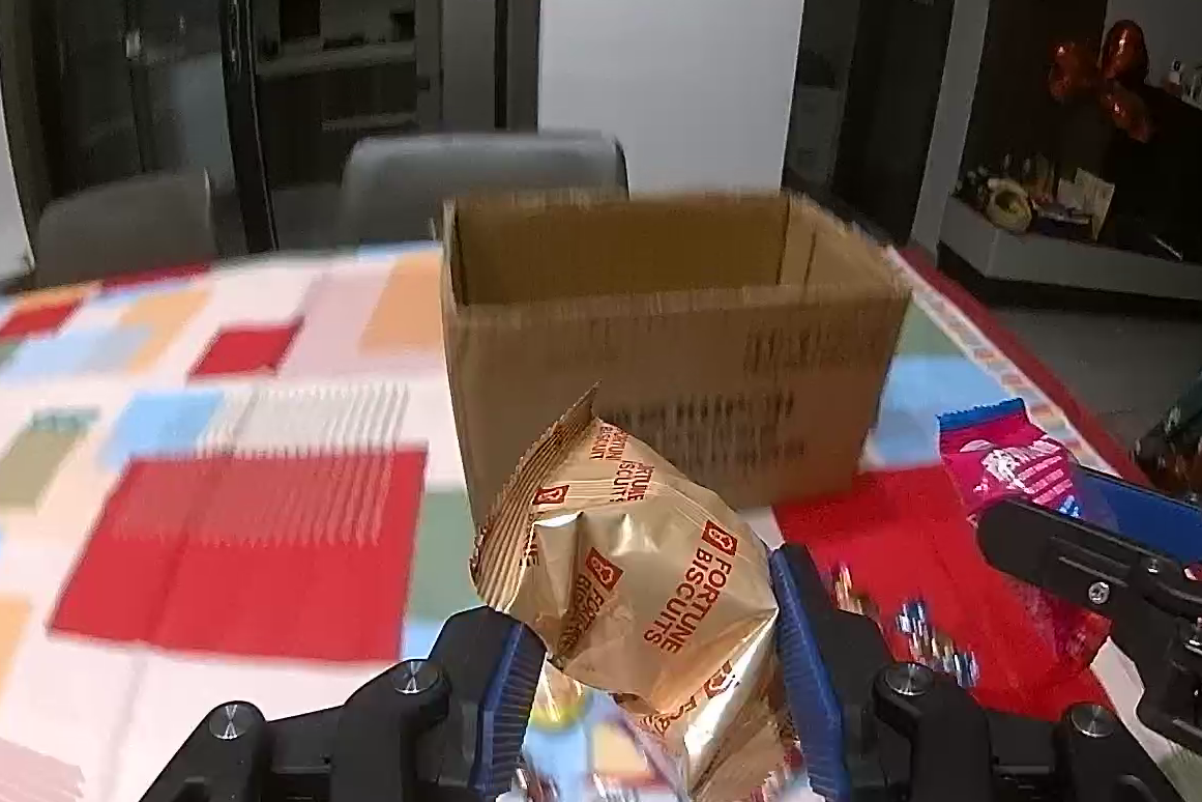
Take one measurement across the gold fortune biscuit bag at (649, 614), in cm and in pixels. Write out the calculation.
Real size ≈ 4.1 cm
Endpoints: (585, 683), (740, 518)
Size in the image = √((740 - 585)² + (683 - 518)²) = 226 px
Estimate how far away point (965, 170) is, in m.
2.34
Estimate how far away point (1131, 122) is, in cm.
186.9
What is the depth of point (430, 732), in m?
0.07
